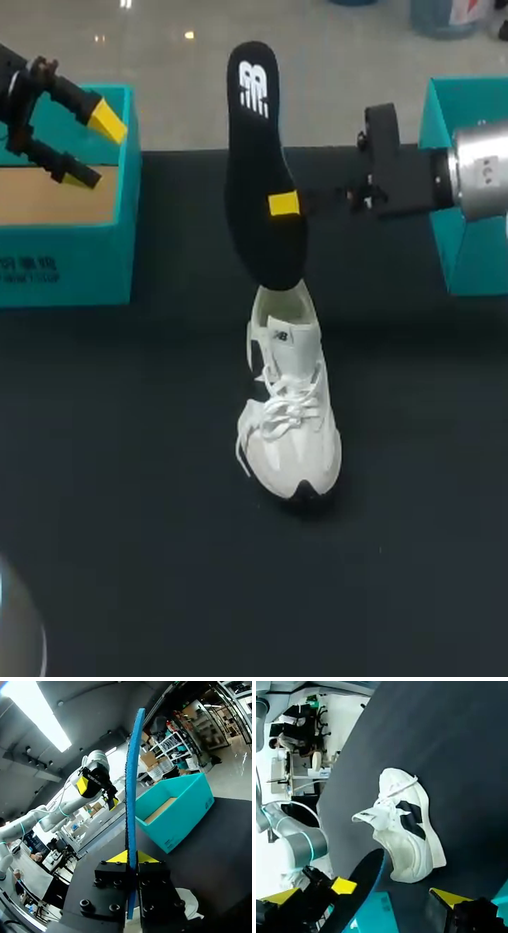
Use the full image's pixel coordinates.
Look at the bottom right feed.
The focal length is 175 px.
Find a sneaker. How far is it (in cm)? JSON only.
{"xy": [405, 830], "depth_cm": 34.4}
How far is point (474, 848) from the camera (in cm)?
29.0
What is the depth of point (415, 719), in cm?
37.7
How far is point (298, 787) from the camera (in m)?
3.197
